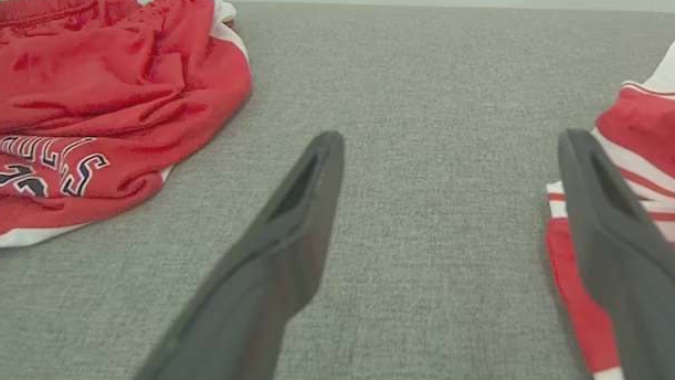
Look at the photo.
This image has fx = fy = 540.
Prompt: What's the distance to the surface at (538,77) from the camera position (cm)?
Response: 30.6

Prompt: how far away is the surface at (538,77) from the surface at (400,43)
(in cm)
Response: 10.3

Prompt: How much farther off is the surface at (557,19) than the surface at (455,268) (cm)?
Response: 18.1

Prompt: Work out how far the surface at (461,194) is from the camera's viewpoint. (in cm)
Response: 23.8

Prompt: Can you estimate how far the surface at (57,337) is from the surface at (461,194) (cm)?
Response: 16.5

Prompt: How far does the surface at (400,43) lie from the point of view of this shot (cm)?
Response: 36.2

